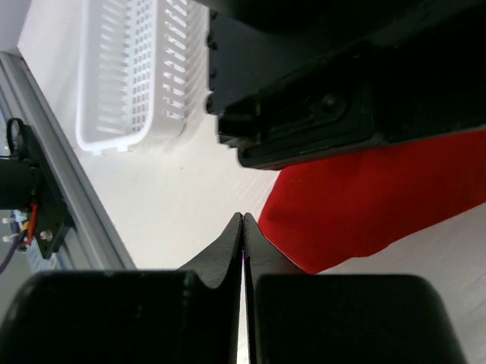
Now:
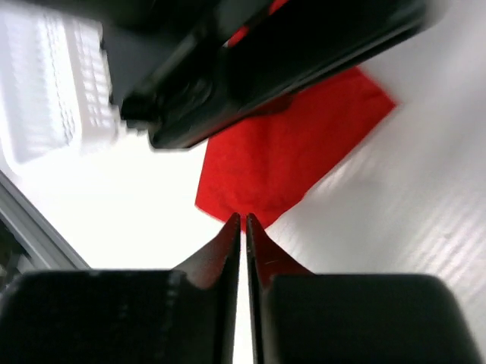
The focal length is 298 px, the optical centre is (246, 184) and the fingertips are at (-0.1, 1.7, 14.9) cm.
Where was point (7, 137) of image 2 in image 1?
[80, 111]
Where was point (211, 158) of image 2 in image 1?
[285, 180]
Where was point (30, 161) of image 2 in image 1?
[97, 140]
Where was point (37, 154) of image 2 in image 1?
[104, 135]
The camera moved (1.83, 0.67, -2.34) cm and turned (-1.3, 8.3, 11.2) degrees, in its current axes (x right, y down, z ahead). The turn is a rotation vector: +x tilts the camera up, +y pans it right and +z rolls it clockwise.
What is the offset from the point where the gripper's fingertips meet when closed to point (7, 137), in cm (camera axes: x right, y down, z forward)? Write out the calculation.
Same point in image 1: (80, 111)
Lens distortion: small
With the camera's turn undone = (80, 111) rotated by (1.3, -8.3, -11.2) degrees = (4, 138)
Disparity in x = 4 − 7 = -3 px, too small to triangulate
Depth ≈ 26.3 cm
Right of the camera ≈ -21.4 cm
Down from the camera ≈ -4.2 cm
Offset = (right, down, depth) − fingertips = (-21.4, -4.2, 26.3) − (-0.1, 1.7, 14.9) = (-21.3, -5.9, 11.4) cm
Between the fingers? no
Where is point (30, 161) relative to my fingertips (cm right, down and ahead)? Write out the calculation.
Same point in image 1: (97, 140)
Lens distortion: small
With the camera's turn undone = (97, 140) rotated by (1.3, -8.3, -11.2) degrees = (31, 166)
Disparity in y = 166 − 161 = 5 px, too small to triangulate
Depth ≈ 26.9 cm
Right of the camera ≈ -19.8 cm
Down from the camera ≈ -2.2 cm
Offset = (right, down, depth) − fingertips = (-19.8, -2.2, 26.9) − (-0.1, 1.7, 14.9) = (-19.7, -3.9, 12.0) cm
Between the fingers? no
